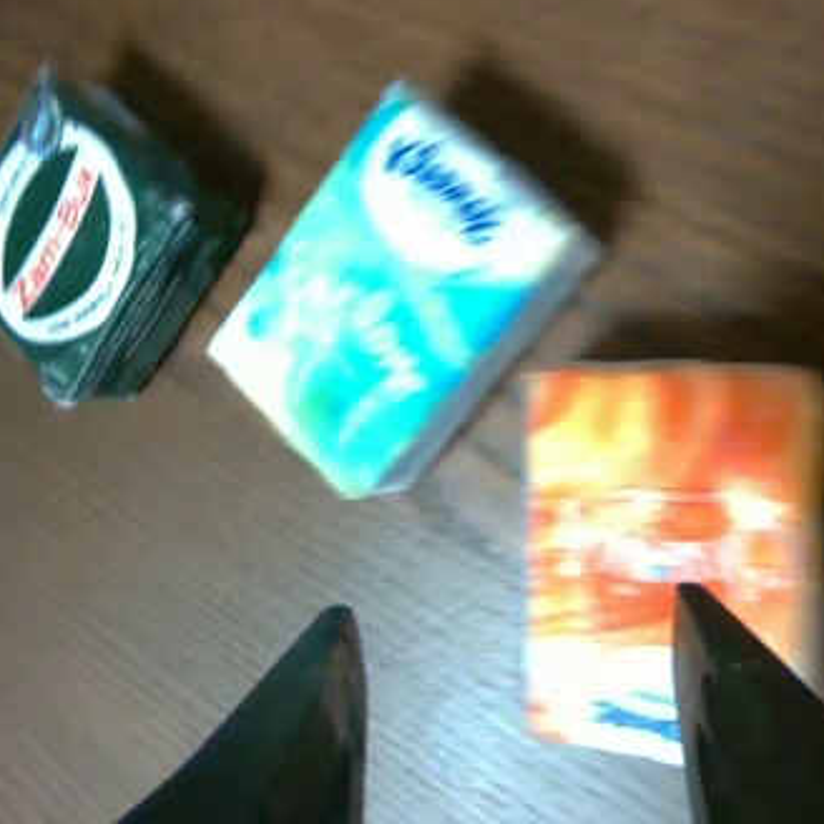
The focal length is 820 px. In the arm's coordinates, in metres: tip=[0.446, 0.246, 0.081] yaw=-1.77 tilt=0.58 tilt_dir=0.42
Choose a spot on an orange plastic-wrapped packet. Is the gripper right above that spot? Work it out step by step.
Orange plastic-wrapped packet: at (677, 445)
Going straight down, the gripper lands at: (605, 569)
Offset right in the image ≈ 0.013 m
Offset up in the image ≈ 0.023 m
Image right, in the arm's axes = (cos(yaw), sin(yaw)) = (cos(-1.77), sin(-1.77)) = (-0.198, -0.980)
Image up, in the arm's axes = (-sin(yaw), cos(yaw)) = (0.980, -0.198)
Move = offset right · image right + offset up · image up = 0.013 · (-0.198, -0.980) + 0.023 · (0.980, -0.198) = (0.020, -0.017) m
Goal = tip + move = (0.446, 0.246) + (0.020, -0.017) = (0.466, 0.229) m
Distance to move = √(0.020² + (-0.017)²) = 0.026 m
Lined up (within 0.02 m)? 0.026 ≥ 0.02, so no
